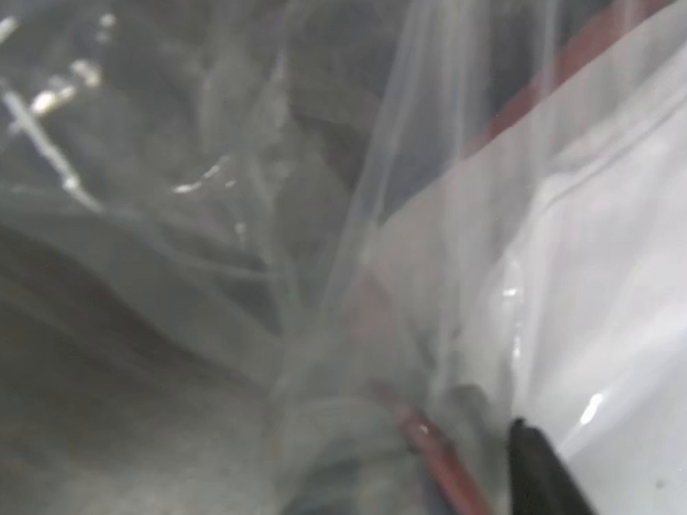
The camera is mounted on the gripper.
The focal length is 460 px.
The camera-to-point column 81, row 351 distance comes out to 110mm.
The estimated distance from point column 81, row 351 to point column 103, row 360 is 5mm.
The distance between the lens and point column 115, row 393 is 114mm.
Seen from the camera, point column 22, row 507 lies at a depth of 110mm.
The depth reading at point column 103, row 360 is 112mm.
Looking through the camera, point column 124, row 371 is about 114mm away.
